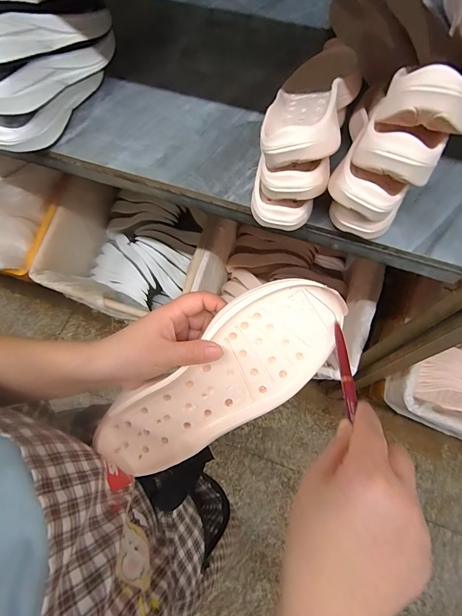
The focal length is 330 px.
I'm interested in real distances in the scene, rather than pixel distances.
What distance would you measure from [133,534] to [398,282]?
3.519ft

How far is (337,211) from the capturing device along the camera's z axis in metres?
0.427

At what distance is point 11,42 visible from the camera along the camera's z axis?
0.422 meters

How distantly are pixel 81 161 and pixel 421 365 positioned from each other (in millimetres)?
1026

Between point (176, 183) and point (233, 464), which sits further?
point (233, 464)

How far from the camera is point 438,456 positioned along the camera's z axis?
1.172 m

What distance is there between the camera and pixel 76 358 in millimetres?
300

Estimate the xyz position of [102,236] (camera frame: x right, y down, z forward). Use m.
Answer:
(-0.476, -0.263, 1.238)

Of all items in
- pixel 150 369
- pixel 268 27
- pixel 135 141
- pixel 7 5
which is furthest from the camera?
pixel 268 27

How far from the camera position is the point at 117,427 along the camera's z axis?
33.3cm

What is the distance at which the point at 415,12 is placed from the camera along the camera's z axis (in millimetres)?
577

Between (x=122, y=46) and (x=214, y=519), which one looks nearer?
(x=214, y=519)

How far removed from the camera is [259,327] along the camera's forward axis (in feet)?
1.004

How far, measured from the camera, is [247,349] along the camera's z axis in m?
0.312

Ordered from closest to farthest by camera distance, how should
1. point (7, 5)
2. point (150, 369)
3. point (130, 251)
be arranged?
1. point (150, 369)
2. point (7, 5)
3. point (130, 251)

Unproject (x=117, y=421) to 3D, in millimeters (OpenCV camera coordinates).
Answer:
(-112, 112, 330)

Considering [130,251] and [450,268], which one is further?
[130,251]

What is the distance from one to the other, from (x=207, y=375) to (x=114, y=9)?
2.430ft

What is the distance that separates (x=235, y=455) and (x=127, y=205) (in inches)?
39.11

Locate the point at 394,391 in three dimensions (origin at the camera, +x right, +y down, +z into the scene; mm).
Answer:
(438, 223, 888)

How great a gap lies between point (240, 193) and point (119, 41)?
0.429 metres

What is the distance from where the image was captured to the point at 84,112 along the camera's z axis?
563mm

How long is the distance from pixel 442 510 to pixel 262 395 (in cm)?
121.2
